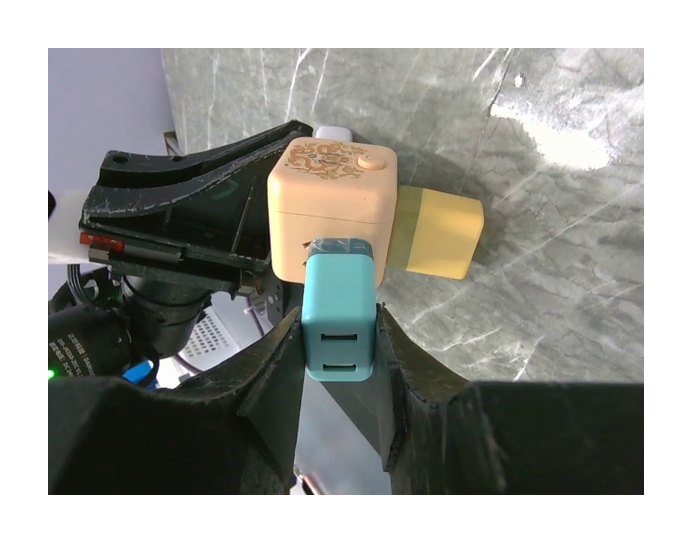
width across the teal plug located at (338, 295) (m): 0.025
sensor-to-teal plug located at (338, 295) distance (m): 0.129
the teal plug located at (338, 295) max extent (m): 0.056
